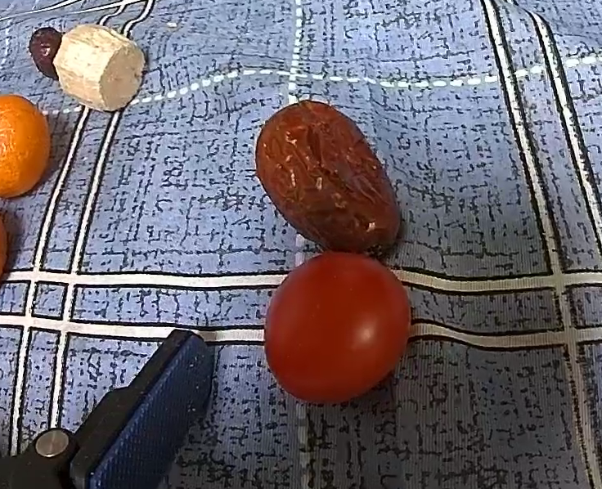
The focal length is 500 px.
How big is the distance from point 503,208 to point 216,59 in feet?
0.371

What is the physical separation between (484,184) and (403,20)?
2.79 inches

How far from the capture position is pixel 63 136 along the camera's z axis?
173 millimetres

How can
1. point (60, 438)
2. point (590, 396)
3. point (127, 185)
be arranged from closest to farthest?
point (60, 438)
point (590, 396)
point (127, 185)

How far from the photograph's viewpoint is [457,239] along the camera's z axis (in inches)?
4.87

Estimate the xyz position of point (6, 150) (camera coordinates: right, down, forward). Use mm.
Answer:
(-101, -27, 146)

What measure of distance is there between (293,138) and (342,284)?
0.041 metres

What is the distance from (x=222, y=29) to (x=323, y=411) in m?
0.144

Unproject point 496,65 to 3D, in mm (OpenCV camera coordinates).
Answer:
(61, -57, 144)

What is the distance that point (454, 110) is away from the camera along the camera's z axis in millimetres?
142

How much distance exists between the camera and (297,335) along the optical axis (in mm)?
97

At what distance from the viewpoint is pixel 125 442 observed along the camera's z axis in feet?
0.260

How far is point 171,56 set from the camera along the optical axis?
0.179 m

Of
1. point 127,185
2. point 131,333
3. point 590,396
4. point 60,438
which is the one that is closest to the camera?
point 60,438

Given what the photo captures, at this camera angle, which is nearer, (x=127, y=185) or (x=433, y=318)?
(x=433, y=318)

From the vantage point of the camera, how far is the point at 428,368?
0.109m

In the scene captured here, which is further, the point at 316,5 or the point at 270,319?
the point at 316,5

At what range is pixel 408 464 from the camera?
10.0cm

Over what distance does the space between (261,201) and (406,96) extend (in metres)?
0.055

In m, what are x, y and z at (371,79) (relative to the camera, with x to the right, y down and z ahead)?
(0.022, -0.052, 0.153)

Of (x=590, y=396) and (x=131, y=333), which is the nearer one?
(x=590, y=396)

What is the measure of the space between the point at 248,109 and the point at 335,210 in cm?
6.0

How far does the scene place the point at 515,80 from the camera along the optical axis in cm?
14.0
